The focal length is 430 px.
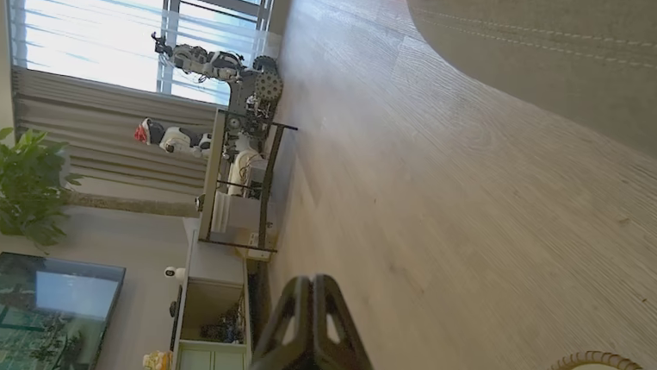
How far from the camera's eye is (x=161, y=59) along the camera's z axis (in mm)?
3603

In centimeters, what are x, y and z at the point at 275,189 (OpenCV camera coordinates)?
(-36.6, 3.2, 288.8)

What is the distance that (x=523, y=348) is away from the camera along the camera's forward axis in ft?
2.072

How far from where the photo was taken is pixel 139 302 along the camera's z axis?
2.566 metres

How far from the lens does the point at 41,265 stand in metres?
2.707

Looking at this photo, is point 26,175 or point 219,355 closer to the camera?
point 219,355

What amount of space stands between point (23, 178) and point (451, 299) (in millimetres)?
3628

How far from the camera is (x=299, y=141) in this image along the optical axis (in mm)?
2408

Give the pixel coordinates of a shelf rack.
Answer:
(244, 169)

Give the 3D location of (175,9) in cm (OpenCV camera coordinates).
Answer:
(-128.8, -146.1, 360.7)

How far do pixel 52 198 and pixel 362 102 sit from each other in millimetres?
2918

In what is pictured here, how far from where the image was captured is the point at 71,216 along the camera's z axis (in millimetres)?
3261

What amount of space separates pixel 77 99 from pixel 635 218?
404.5 cm

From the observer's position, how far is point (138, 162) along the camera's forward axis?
3.758 m

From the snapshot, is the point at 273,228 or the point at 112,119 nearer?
the point at 273,228

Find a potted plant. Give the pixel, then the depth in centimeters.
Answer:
[12,185], 319.2 centimeters

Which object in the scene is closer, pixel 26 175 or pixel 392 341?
pixel 392 341

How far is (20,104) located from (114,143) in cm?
84.1

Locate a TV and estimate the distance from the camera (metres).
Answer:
(9, 349), 2.111 metres

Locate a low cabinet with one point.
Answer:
(206, 359)

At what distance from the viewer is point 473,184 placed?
826mm
